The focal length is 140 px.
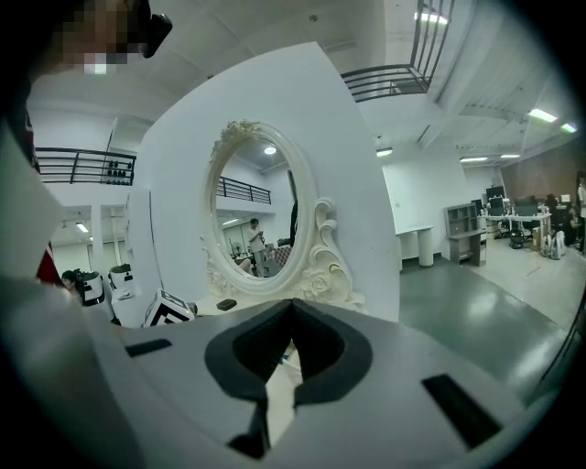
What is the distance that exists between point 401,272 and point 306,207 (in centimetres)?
288.7

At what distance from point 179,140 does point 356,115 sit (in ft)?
3.404

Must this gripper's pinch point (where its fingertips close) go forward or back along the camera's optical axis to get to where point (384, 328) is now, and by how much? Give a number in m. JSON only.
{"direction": "back", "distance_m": 0.046}

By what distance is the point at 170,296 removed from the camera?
0.627ft

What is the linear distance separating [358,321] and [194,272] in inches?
33.90

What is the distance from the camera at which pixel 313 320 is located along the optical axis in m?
0.079

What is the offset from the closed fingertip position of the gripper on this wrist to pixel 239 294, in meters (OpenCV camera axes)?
(-0.222, 0.207, 0.427)

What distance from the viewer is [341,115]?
0.352 metres

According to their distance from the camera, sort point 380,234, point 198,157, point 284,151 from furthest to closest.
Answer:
point 198,157 → point 284,151 → point 380,234

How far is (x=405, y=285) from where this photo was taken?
178.1 cm

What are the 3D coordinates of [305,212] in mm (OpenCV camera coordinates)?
(33, -56, 383)

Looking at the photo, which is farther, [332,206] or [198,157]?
[198,157]

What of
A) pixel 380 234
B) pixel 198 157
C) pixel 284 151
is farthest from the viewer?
pixel 198 157

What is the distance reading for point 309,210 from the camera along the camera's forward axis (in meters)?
0.377

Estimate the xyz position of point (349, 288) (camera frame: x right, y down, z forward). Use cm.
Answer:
(15.3, 15.2, 35.0)

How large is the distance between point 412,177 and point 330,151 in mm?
3150

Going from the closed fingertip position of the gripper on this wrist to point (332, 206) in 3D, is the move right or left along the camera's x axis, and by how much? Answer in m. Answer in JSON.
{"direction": "right", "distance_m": 0.115}

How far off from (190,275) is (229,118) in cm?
86.3

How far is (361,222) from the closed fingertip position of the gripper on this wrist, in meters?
0.336

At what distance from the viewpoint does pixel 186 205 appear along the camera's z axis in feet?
2.119

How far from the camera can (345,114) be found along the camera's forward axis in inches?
13.73

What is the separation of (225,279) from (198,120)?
36.78 inches

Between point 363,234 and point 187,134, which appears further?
point 187,134

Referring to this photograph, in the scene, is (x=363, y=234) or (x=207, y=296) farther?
(x=207, y=296)

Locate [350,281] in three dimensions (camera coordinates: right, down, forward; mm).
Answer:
(155, 134, 352)

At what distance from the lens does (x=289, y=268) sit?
1.361 ft

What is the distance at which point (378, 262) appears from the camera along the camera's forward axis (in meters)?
0.355
